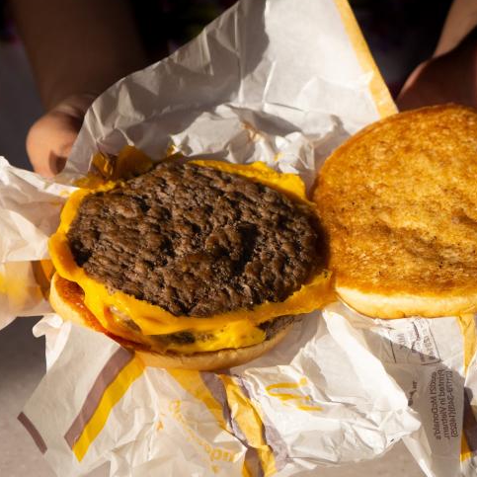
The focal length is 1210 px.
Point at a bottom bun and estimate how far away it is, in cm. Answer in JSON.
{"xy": [196, 360], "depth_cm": 46.3}
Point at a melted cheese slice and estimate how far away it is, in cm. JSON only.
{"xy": [164, 321], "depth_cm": 45.1}
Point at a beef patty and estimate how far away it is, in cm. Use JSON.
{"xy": [196, 240], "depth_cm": 48.1}
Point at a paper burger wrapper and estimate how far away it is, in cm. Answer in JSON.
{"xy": [314, 369], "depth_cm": 48.1}
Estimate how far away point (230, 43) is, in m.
0.548
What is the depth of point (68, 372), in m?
0.455
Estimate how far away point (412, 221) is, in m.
0.498
